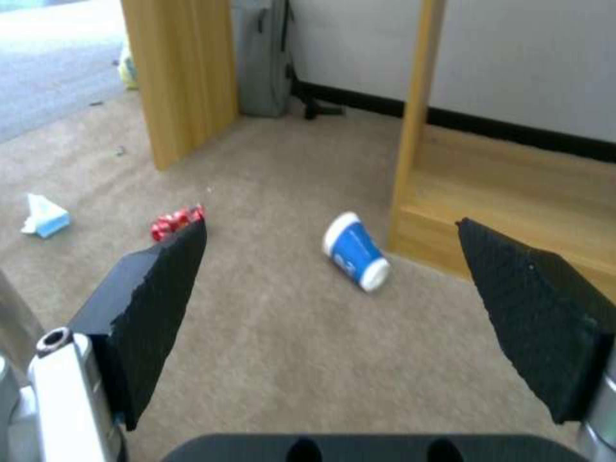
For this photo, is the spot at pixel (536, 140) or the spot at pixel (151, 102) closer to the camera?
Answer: The spot at pixel (151, 102).
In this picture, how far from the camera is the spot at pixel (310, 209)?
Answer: 78.7 cm.
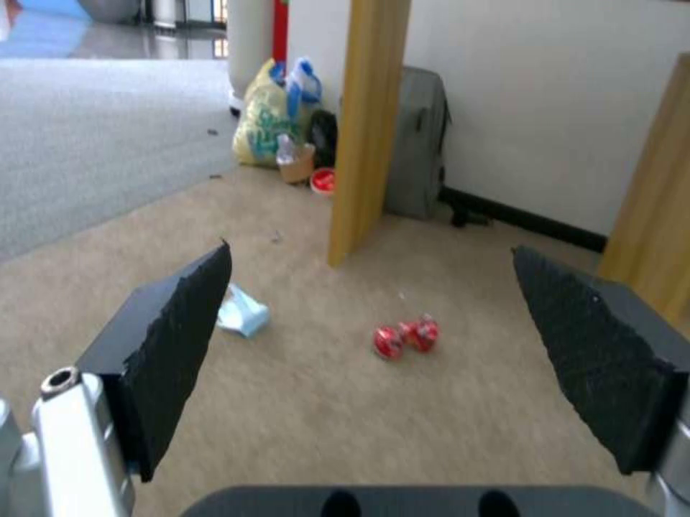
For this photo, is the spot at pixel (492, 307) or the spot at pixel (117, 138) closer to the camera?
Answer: The spot at pixel (492, 307).
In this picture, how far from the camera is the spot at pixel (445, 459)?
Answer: 52.3 cm.
